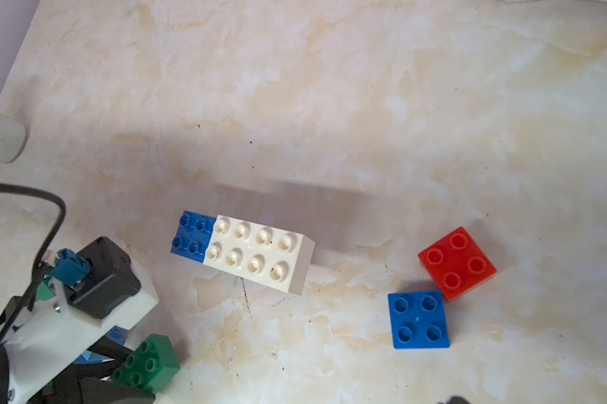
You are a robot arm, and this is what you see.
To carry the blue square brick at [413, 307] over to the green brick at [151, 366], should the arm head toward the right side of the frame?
no
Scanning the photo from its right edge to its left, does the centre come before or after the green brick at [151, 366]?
before
